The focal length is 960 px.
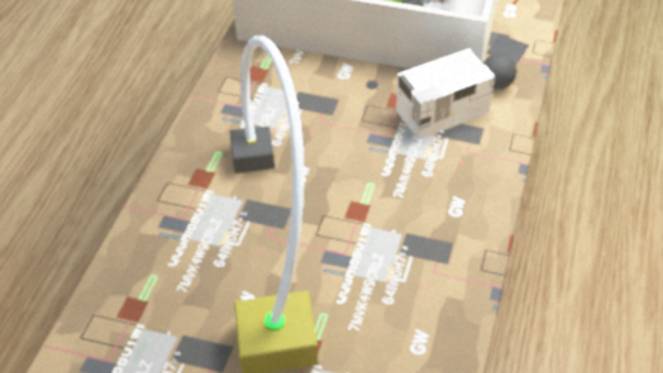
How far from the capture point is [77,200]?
2.306 meters

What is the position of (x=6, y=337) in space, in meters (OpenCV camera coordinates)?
(-0.667, 0.311, 2.064)

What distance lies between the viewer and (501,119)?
4.738 ft

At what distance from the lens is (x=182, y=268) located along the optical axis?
4.184 feet

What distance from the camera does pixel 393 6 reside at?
1.441 metres

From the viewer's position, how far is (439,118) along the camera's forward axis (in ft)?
4.611

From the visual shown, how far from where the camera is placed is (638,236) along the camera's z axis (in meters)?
2.188

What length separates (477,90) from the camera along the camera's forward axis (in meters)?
1.402

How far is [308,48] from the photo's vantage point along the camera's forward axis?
61.05 inches

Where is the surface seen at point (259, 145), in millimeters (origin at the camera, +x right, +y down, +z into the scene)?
(-101, -59, 1372)

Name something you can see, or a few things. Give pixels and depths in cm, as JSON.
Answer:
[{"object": "tile", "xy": [508, 47], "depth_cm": 155.1}, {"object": "box", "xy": [444, 94], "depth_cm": 137.3}]
